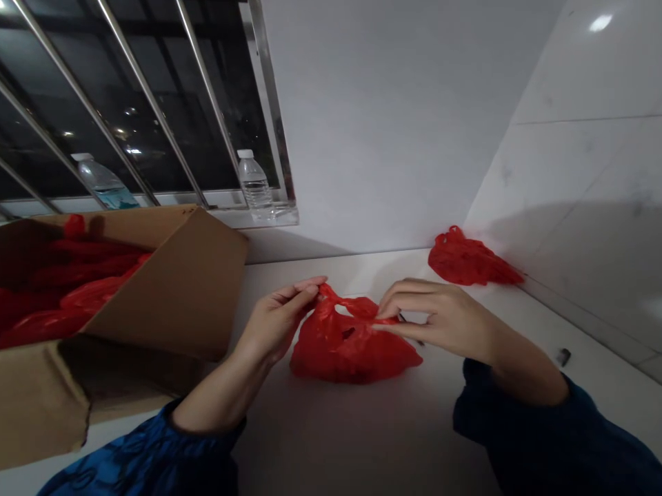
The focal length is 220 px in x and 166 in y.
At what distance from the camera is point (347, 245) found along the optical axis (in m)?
0.65

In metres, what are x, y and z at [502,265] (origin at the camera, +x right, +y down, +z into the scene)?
(0.451, 0.063, 0.550)

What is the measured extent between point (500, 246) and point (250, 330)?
0.67 meters

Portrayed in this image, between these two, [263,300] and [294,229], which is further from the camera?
[294,229]

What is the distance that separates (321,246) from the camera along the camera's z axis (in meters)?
0.64

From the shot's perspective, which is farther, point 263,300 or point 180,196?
point 180,196

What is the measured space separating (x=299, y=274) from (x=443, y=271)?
41.3 cm

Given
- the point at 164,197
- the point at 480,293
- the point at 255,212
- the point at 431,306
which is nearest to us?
the point at 431,306

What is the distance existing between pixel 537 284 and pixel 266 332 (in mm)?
628

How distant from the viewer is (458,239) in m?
0.68

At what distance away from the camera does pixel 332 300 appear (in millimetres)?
263

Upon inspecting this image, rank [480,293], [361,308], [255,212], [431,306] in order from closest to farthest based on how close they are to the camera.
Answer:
[431,306] < [361,308] < [480,293] < [255,212]

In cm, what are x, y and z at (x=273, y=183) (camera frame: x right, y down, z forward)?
(-19.5, -29.2, 75.1)

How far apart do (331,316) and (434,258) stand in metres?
0.50

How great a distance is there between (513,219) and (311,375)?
63.4cm

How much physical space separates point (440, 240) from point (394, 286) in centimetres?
56.6

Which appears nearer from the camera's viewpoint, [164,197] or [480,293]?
[480,293]

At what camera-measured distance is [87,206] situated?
727mm

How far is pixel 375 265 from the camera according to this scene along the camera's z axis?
66.2cm

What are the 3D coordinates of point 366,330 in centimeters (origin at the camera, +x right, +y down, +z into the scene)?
(4.0, 12.6, 24.7)

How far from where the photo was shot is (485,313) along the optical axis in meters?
0.19

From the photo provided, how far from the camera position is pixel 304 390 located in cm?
34.4

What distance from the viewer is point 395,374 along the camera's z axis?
13.10 inches
